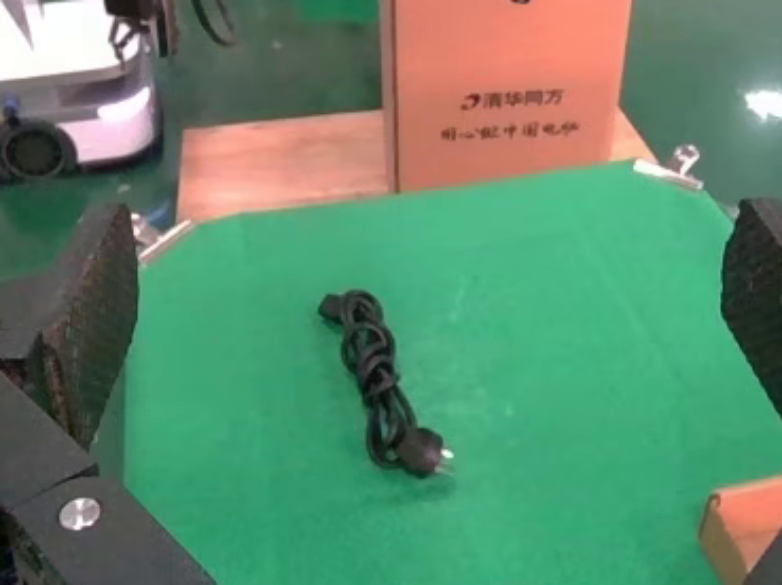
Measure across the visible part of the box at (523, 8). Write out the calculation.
Physical size ≈ 41.4 cm
Opposite edges: (382, 14), (630, 4)
Apparent size = √((630 − 382)² + (14 − 4)²) = 248 px
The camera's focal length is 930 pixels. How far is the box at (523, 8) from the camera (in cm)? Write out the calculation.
Depth = focal length × physical size ÷ apparent size = 930 × 41.4 ÷ 248 = 155.2 cm
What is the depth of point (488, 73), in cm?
160.5
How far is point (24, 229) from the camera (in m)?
2.10
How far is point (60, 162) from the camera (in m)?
2.29
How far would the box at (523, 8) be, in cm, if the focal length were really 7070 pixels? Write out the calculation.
Depth = focal length × physical size ÷ apparent size = 7070 × 41.4 ÷ 248 = 1180.2 cm
